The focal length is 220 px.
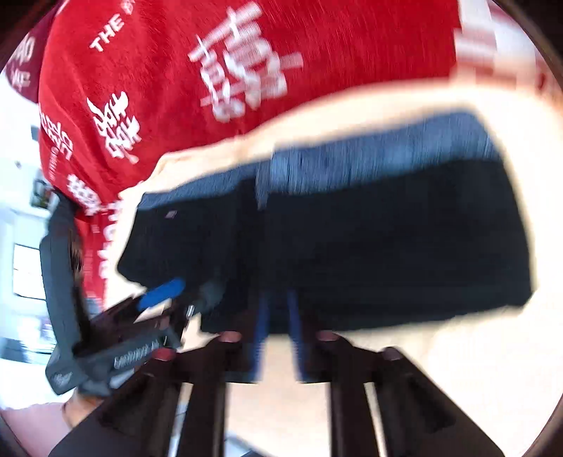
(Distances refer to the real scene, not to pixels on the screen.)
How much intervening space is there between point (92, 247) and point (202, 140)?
3.015ft

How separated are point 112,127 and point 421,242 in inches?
23.37

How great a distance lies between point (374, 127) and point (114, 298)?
0.684m

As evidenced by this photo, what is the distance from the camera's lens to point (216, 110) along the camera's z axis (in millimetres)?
296

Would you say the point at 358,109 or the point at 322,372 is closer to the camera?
the point at 322,372

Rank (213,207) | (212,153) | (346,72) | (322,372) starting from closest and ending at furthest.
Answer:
(322,372)
(346,72)
(213,207)
(212,153)

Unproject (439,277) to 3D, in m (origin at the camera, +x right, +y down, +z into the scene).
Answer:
(0.129, 0.032, 0.134)

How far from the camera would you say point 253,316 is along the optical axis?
0.102 m

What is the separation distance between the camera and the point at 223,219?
26.6cm

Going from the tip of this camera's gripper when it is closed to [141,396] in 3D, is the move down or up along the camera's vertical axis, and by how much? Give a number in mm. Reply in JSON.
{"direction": "down", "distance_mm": 20}

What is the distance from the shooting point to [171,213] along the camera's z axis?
0.353 m

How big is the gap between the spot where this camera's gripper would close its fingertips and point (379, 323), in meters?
0.090

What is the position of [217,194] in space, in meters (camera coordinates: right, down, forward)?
(-0.082, -0.061, 0.289)

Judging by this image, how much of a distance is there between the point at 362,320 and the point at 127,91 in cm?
51.1

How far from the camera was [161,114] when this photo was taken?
0.311 meters

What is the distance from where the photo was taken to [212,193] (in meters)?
0.298

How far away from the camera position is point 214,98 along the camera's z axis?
10.79 inches

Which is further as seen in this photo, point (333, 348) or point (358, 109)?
point (358, 109)

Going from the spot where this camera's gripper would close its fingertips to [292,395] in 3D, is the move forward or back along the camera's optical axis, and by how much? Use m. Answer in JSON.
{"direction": "forward", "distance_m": 0.039}

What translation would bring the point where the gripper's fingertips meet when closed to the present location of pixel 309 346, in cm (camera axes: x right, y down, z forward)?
(1.2, 0.8, -4.8)

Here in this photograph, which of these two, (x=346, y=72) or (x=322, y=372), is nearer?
(x=322, y=372)

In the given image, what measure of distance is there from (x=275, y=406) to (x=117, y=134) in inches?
22.93

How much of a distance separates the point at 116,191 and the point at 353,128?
710mm

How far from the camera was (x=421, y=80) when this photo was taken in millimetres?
167

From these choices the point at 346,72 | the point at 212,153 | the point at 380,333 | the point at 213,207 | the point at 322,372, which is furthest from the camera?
the point at 212,153

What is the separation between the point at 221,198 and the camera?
0.280 meters

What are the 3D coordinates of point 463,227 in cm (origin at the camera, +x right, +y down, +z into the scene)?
(15.8, -0.9, 13.3)
